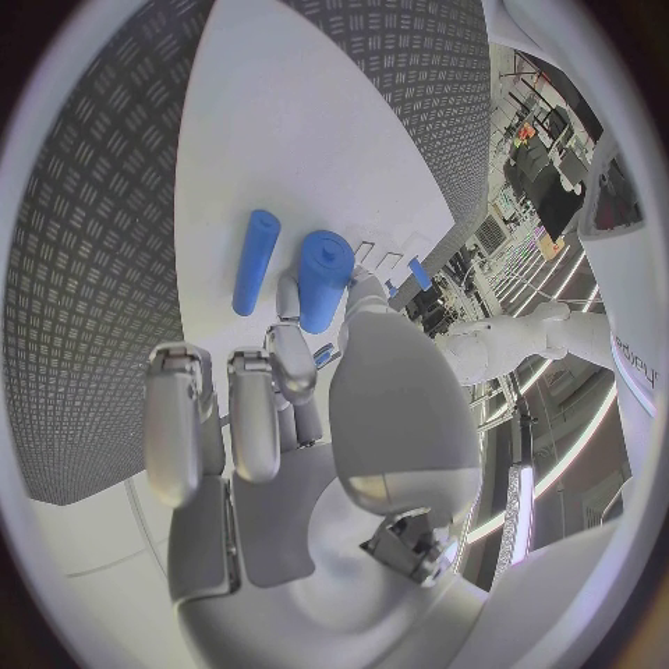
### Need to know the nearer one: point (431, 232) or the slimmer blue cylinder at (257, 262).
the slimmer blue cylinder at (257, 262)

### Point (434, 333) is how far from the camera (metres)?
1.771 metres

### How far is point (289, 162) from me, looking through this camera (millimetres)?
71 millimetres

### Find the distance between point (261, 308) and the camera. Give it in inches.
5.6 inches

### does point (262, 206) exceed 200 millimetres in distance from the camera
no

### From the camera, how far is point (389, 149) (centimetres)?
9.3 centimetres

